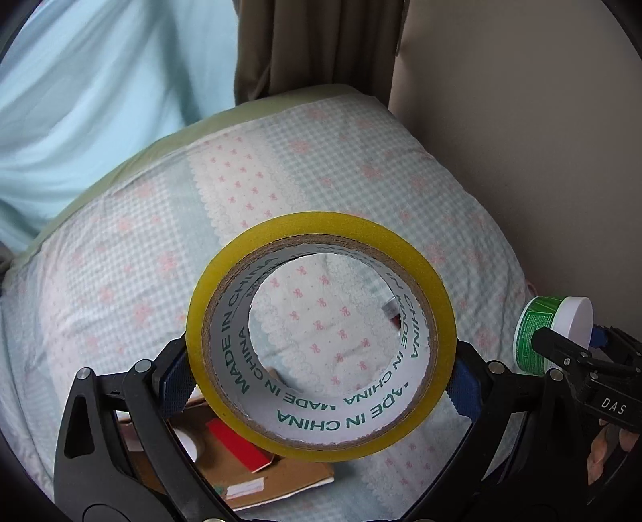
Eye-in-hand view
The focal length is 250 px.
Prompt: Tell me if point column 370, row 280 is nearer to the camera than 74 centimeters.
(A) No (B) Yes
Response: B

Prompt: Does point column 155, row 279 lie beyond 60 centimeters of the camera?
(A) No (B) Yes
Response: A

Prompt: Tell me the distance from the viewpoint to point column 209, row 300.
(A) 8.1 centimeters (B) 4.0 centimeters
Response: A

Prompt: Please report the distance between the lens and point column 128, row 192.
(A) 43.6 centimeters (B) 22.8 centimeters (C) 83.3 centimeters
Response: A

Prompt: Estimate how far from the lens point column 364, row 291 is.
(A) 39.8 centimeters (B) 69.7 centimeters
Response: A

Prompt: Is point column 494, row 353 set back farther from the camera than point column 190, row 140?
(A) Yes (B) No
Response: B

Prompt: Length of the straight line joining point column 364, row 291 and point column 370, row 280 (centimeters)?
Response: 2.2 centimeters

